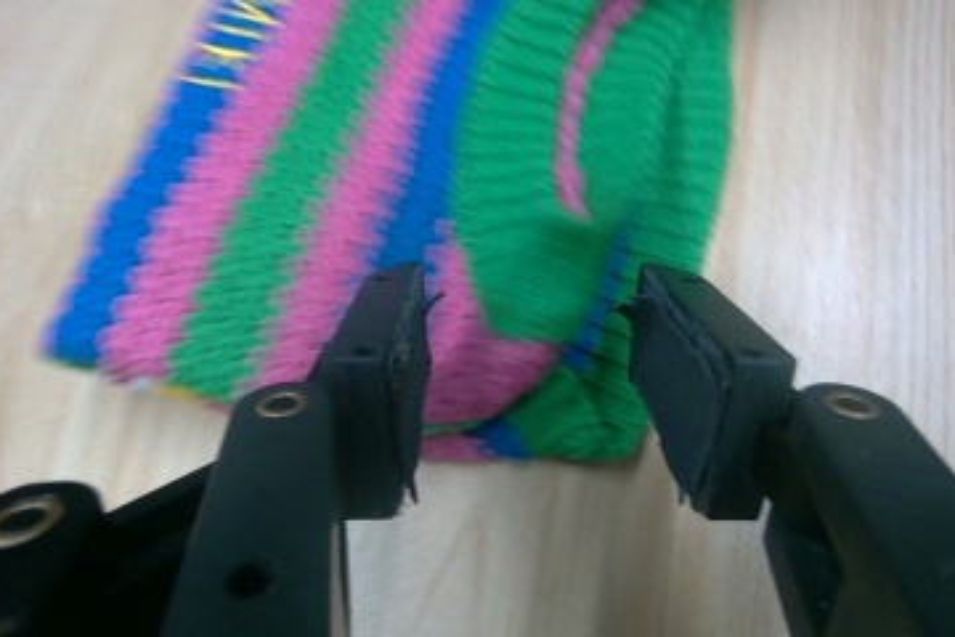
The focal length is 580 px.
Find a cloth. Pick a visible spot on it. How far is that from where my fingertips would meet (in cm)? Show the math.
Where the fingertips would meet: at (539, 329), depth ≈ 11.2 cm
Cloth: at (327, 173), depth ≈ 14.7 cm
Forward = object depth − fingertip depth = 14.7 − 11.2 = 3.5 cm
Right of the fingertips ≈ -5.1 cm
Down from the fingertips ≈ -3.9 cm
Straight-line distance = √(forward² + right² + down²) = √(3.5² + (-5.1)² + (-3.9)²) = 7.3 cm
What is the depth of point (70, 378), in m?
0.146
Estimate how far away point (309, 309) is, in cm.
12.9
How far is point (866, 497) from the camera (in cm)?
5.6
